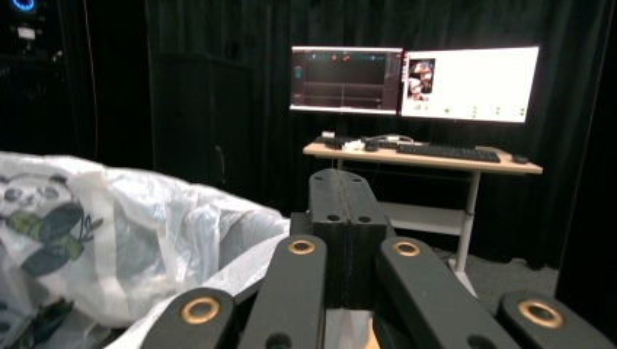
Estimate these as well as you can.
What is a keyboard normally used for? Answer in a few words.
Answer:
Typing on a computer
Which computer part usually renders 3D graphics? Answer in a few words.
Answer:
The graphics card (GPU)
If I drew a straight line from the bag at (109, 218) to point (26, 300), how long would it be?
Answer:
~0.2 ft
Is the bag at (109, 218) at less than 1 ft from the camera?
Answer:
yes
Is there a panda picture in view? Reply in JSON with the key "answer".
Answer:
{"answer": "yes"}
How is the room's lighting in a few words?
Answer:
Dim, with bright screens
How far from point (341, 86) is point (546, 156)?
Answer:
Around 4.0 ft.
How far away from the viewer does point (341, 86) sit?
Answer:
It's about 5.7 ft away.
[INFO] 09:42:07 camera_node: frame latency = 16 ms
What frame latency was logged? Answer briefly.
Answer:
16 ms
